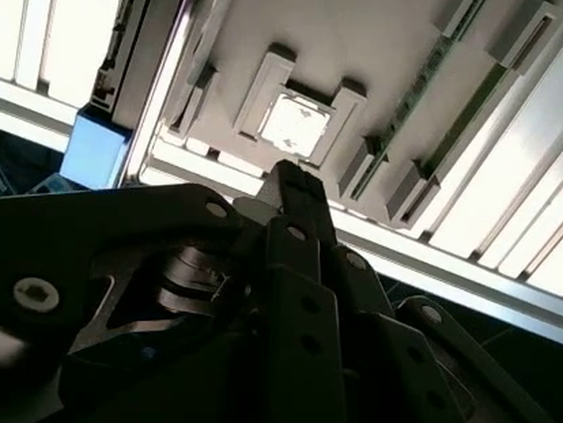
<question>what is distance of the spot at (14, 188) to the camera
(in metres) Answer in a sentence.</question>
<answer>The camera is 1.31 metres from the spot at (14, 188).</answer>
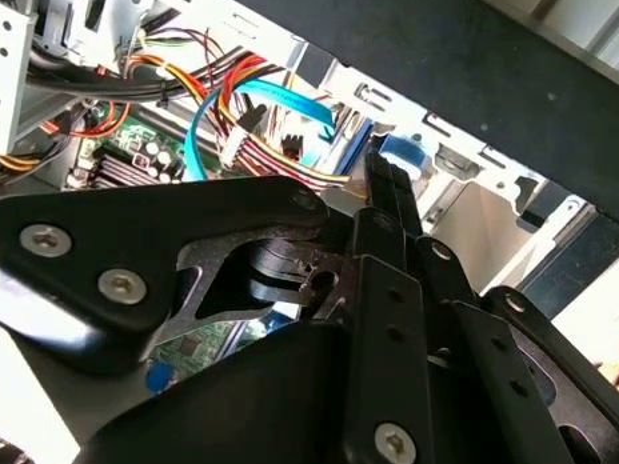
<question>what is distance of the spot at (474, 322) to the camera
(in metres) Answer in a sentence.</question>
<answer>The camera is 0.10 metres from the spot at (474, 322).</answer>
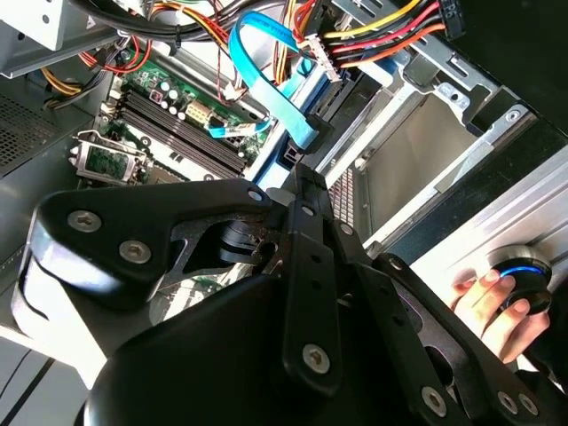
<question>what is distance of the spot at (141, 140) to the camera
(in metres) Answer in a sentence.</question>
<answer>The camera is 0.36 metres from the spot at (141, 140).</answer>
